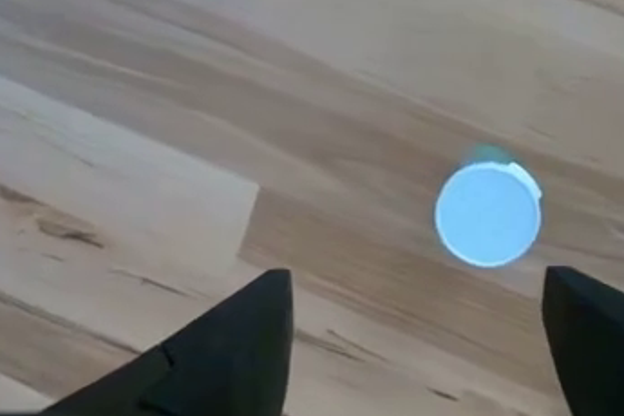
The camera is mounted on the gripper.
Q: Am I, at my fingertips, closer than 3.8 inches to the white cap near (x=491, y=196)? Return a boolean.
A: true
